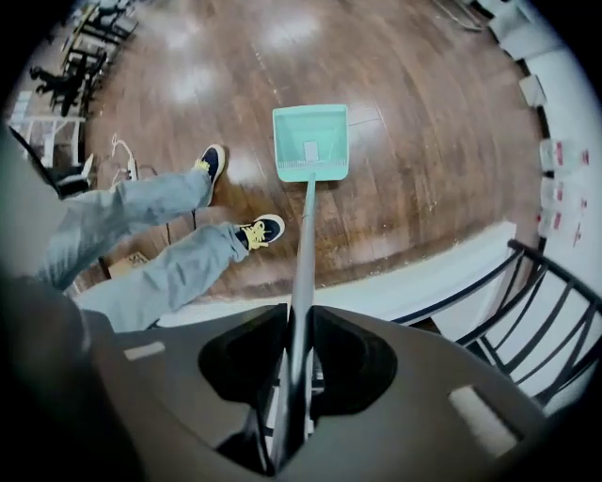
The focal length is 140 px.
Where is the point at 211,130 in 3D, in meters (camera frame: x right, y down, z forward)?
(-0.379, -0.447, 0.439)

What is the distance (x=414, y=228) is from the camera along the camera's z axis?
443mm

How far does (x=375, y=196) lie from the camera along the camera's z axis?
43.0 cm

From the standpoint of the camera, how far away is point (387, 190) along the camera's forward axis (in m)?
0.418

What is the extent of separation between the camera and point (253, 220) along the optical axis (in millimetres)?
515

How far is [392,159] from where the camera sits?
0.383 metres

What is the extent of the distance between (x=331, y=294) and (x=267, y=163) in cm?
53.9

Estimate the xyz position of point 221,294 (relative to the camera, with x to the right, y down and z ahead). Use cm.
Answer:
(-42.5, 29.2, 65.2)

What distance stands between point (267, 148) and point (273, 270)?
0.468 m

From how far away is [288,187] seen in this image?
47.0 centimetres

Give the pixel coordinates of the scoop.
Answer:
[311,141]

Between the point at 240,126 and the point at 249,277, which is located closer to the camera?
the point at 240,126

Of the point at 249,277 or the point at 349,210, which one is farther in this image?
the point at 249,277

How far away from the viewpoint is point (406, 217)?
0.436 meters

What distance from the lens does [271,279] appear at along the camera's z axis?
0.579 metres

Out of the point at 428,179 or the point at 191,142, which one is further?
the point at 191,142

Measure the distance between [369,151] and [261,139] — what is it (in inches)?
14.64

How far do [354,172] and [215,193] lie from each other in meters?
0.525
